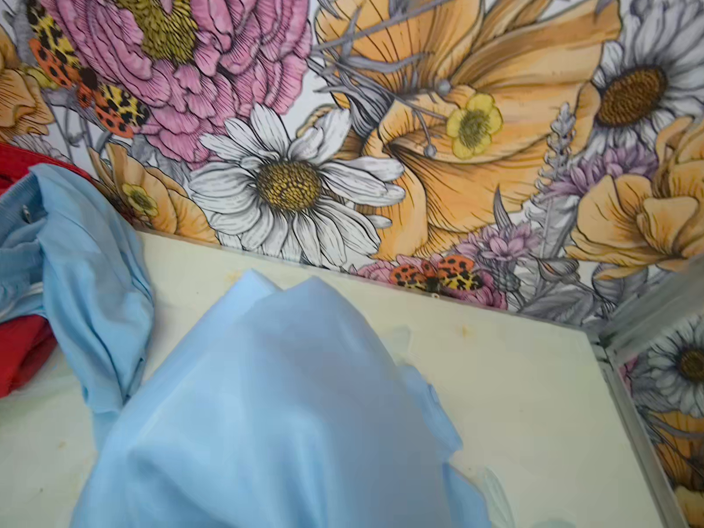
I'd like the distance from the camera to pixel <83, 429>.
308 millimeters

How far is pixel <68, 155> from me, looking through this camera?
482 millimeters

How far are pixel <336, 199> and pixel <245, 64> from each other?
188 millimeters

